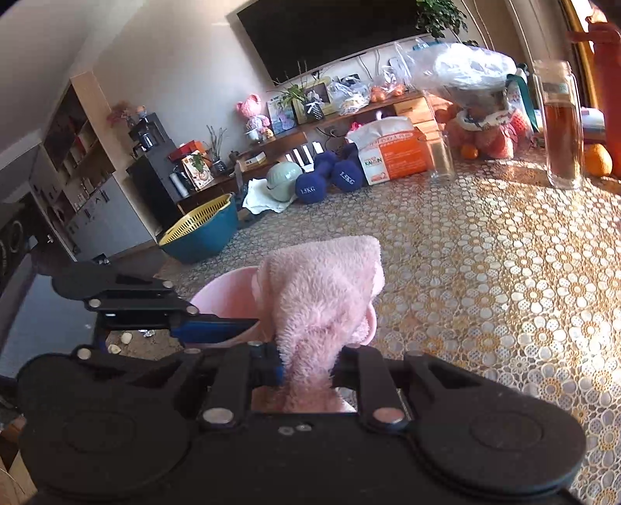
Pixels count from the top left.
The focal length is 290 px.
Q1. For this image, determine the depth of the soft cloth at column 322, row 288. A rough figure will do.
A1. 12 centimeters

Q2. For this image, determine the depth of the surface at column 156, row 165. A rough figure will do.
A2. 229 centimeters

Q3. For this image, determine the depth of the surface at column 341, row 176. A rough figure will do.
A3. 51 centimeters

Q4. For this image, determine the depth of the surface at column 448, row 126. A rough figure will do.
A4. 45 centimeters

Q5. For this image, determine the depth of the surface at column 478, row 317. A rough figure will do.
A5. 21 centimeters

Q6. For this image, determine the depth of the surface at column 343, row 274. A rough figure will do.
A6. 13 centimeters

